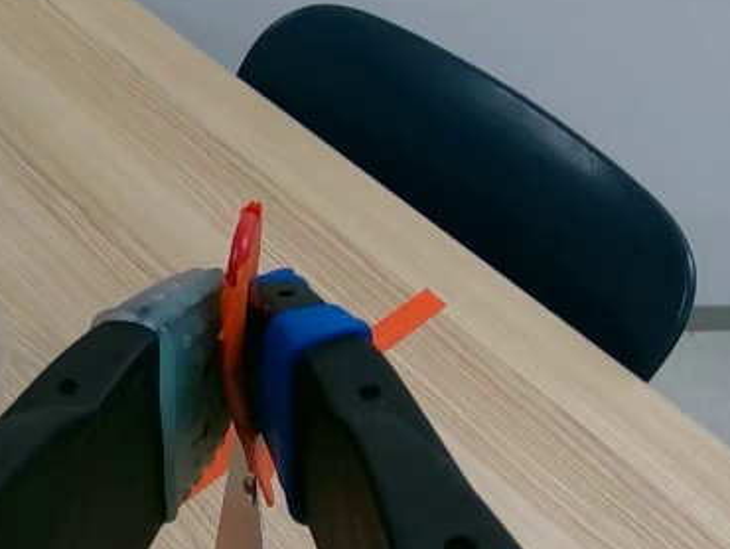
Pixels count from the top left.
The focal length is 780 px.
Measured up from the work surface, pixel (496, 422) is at 0.0 inches.
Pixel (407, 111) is 1.3 inches above the work surface.
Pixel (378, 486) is 12.4 inches above the work surface.
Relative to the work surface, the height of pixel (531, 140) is 2.3 inches.
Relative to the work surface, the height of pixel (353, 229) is 0.0 inches.
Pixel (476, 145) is 1.5 inches above the work surface.
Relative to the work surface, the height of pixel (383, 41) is 2.5 inches.
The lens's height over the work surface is 14.9 inches.
